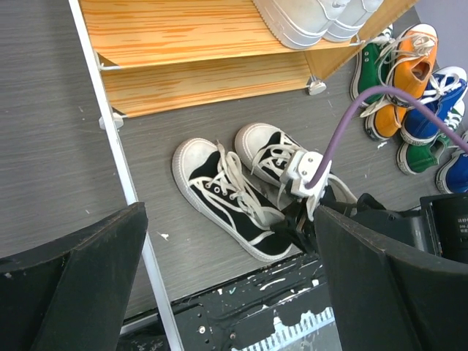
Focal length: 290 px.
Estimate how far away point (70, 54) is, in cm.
47.1
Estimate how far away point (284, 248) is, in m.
0.476
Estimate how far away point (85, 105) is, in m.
0.462
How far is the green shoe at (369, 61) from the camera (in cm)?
62.3
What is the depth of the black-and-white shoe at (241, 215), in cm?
47.6
